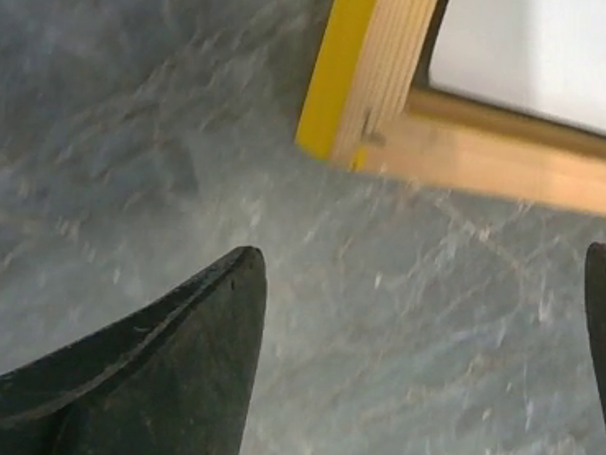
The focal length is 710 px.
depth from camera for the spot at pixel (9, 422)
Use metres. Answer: 0.071
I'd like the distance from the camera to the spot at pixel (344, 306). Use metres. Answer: 0.198
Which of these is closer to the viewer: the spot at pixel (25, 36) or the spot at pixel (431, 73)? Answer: spot at pixel (25, 36)
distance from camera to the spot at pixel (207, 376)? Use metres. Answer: 0.114
